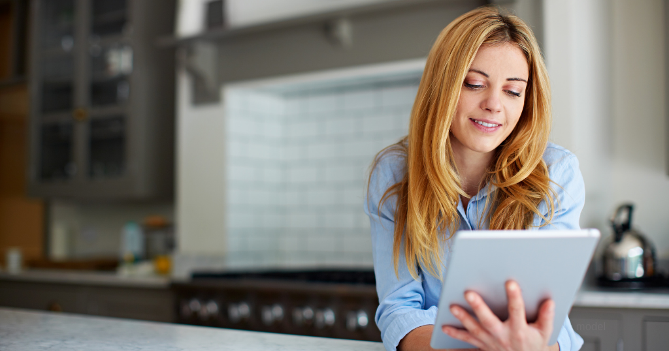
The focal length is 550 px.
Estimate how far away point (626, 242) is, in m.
2.314
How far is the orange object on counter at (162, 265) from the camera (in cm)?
360.7
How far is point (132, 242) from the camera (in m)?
4.031
